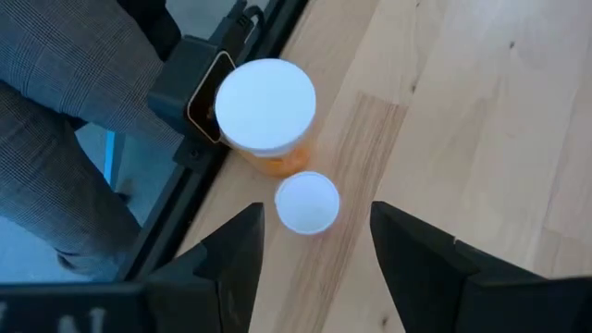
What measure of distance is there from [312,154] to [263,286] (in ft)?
0.28

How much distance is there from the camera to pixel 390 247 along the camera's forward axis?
0.10 metres

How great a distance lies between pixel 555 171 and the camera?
0.583ft

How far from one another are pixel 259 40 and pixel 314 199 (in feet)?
0.49

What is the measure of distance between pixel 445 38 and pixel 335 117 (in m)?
0.10

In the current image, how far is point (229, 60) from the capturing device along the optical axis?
167mm

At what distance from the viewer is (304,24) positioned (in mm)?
226

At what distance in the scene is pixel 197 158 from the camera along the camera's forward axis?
0.642 feet

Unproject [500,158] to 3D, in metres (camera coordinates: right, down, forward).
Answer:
(0.127, -0.003, 0.183)

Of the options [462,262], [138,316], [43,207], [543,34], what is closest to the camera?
[138,316]

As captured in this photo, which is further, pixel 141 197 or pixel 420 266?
pixel 141 197

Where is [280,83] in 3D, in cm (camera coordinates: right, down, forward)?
(-0.7, -3.6, 13.5)

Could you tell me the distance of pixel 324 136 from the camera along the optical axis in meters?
0.20

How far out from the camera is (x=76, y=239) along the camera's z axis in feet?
2.10

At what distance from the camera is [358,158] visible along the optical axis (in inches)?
7.57

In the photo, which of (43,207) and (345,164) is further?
(43,207)

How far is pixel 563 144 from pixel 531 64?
58mm

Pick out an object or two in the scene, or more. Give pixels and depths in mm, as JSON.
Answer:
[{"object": "larger orange bottle", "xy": [266, 117], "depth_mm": 132}, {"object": "small white-capped bottle", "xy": [307, 201], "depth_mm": 125}]
